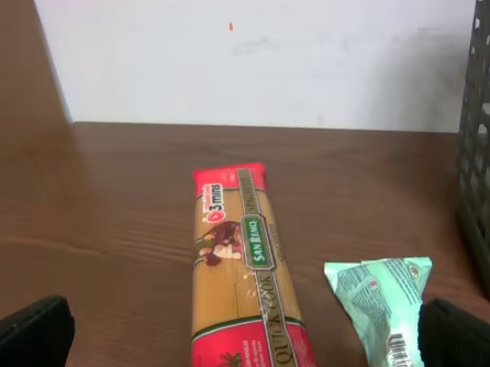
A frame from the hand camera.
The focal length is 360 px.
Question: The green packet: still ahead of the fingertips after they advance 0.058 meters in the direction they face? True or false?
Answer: True

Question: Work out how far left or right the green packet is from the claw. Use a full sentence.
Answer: With respect to the gripper tips, the lateral displacement of the green packet is 0.098 meters to the right.

